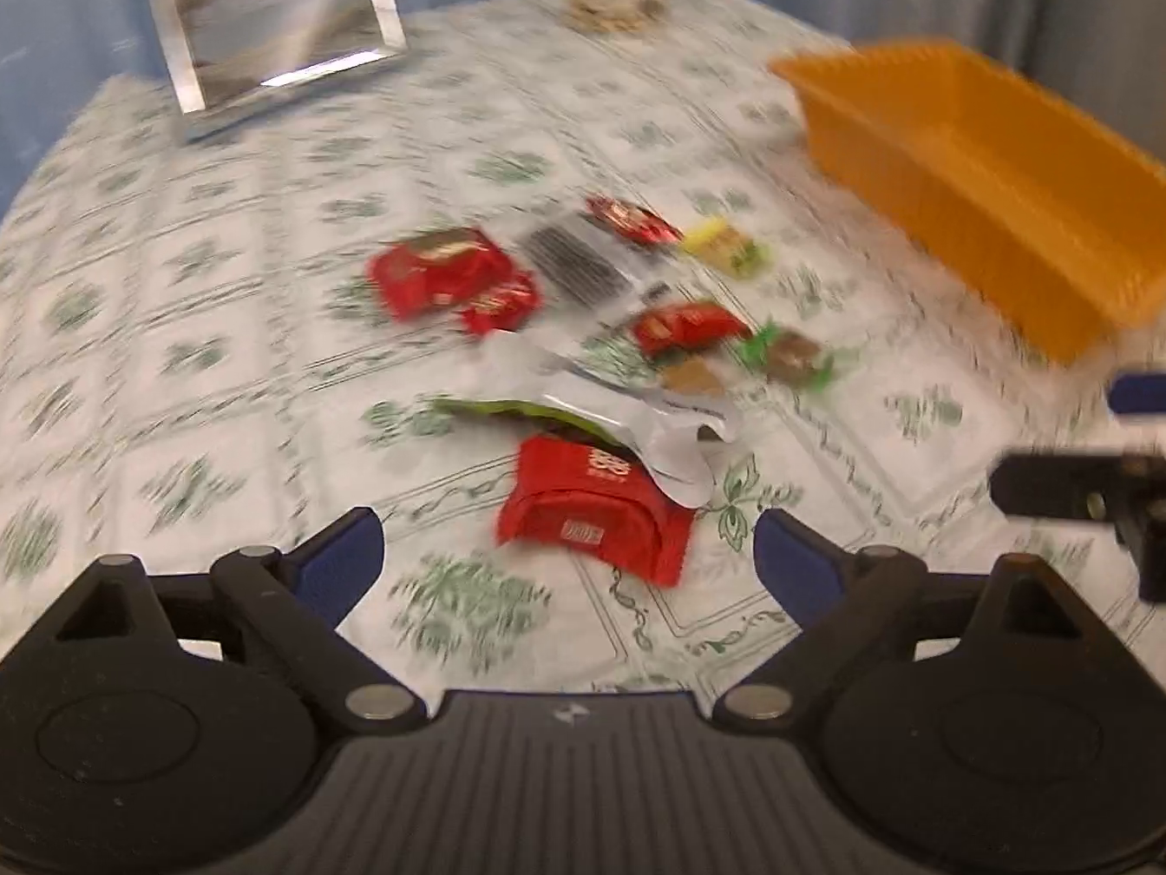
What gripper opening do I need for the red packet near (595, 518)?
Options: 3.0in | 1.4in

1.4in

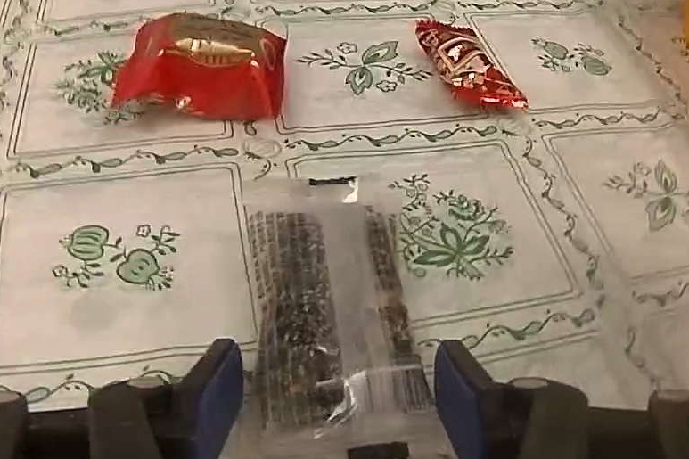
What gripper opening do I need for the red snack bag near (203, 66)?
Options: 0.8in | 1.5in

1.5in

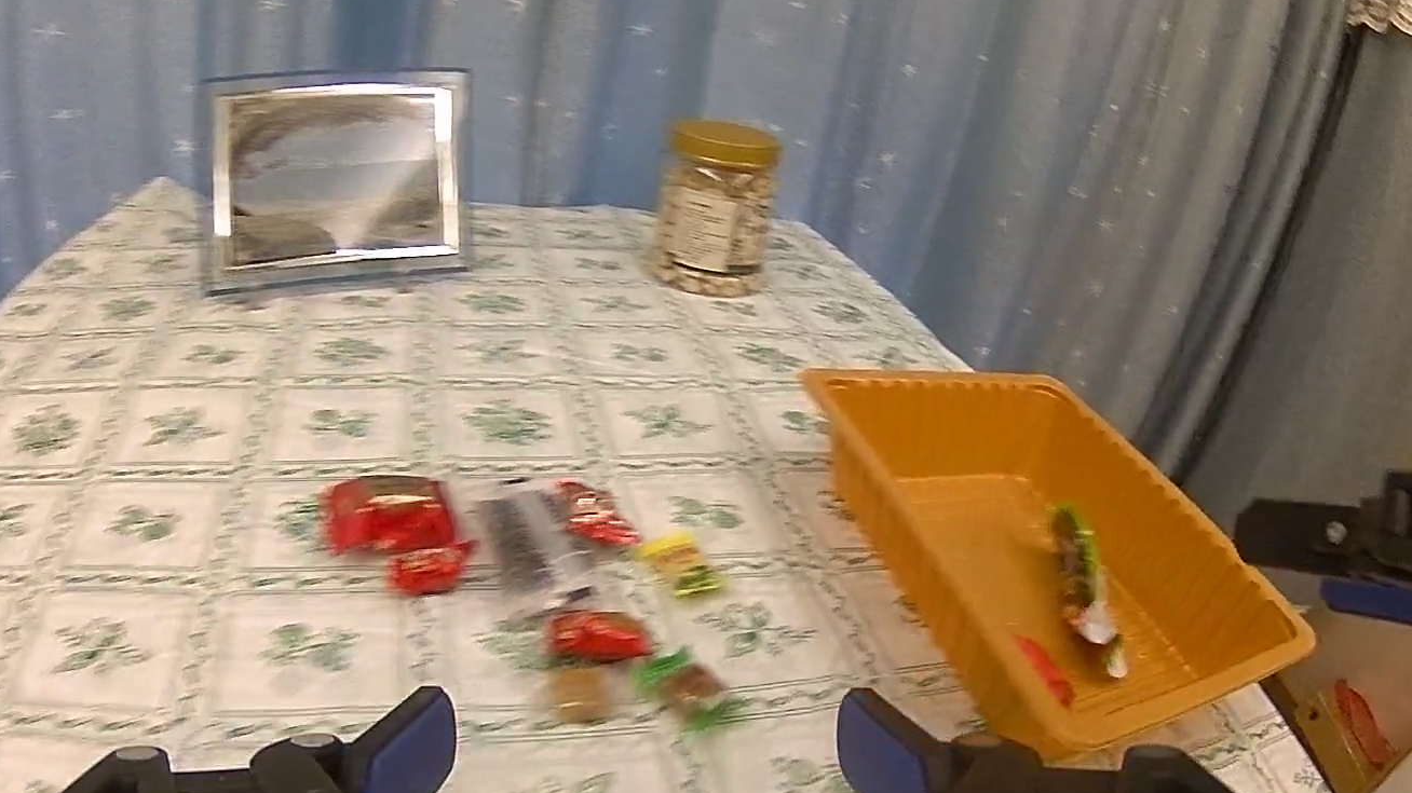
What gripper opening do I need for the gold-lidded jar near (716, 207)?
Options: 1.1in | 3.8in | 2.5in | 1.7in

3.8in

